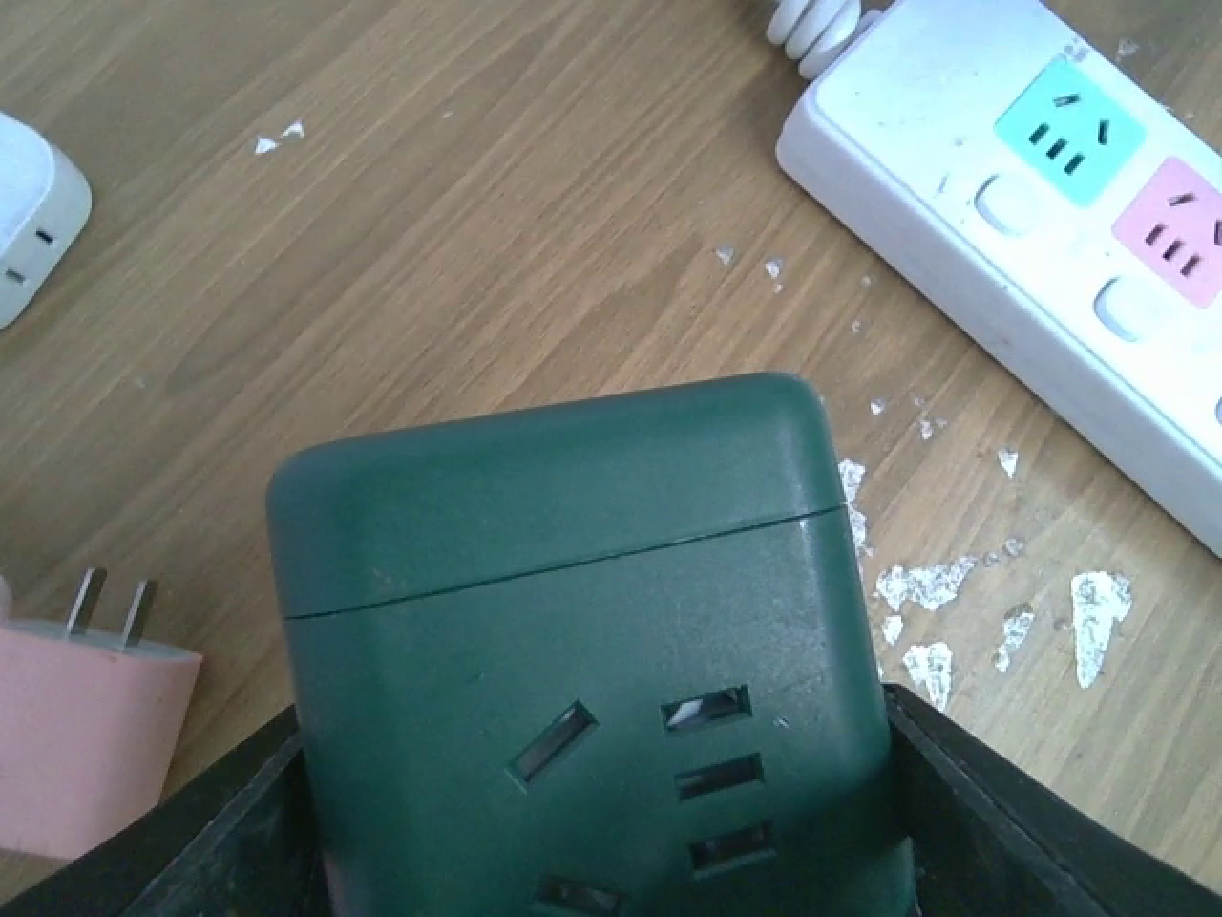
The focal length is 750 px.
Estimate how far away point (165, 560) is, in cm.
19.1
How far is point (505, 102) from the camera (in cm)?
22.4
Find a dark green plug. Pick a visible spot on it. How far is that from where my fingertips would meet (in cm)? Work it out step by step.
Where the fingertips would meet: at (614, 735), depth ≈ 9.5 cm
Dark green plug: at (575, 575), depth ≈ 7.2 cm
Ahead = object depth - fingertip depth = 7.2 - 9.5 = -2.3 cm
Right of the fingertips ≈ -0.4 cm
Down from the fingertips ≈ -2.4 cm
Straight-line distance = √(ahead² + right² + down²) = √((-2.3)² + (-0.4)² + (-2.4)²) = 3.3 cm
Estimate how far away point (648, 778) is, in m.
0.07
